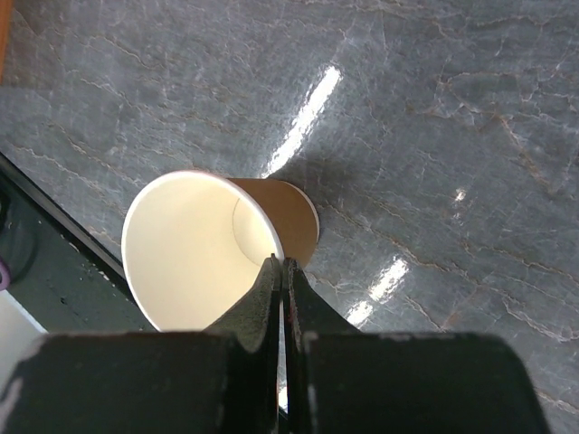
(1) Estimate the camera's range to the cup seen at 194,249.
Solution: roughly 20.5 centimetres
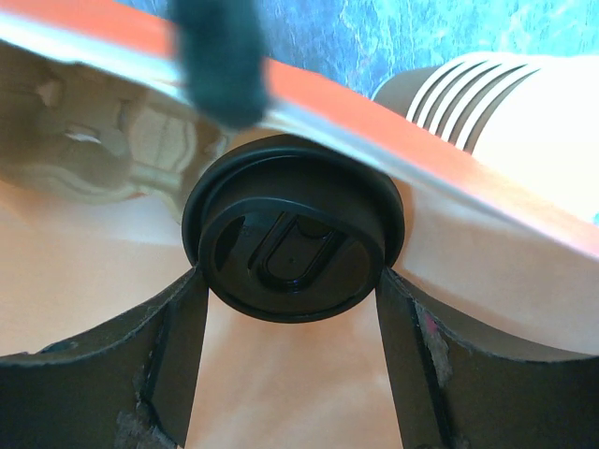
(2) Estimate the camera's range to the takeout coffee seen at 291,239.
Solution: roughly 14.0 centimetres
